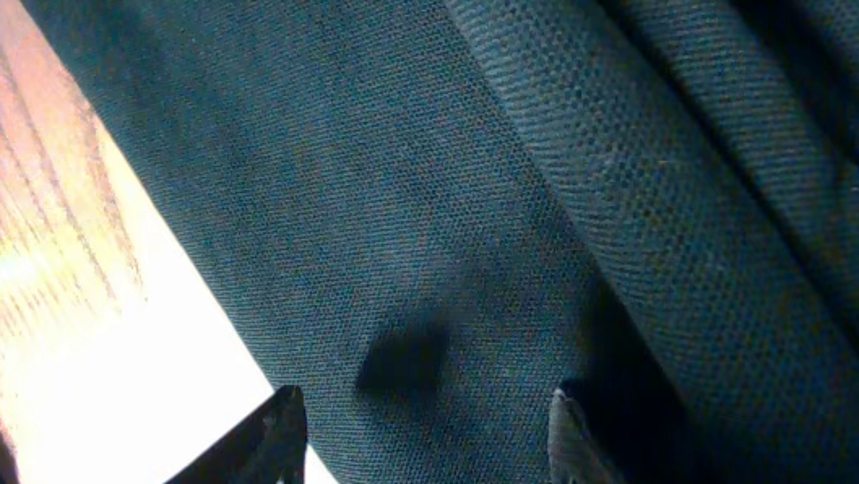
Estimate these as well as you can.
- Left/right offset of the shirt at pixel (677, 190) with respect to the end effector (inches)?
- Right 1.3 inches
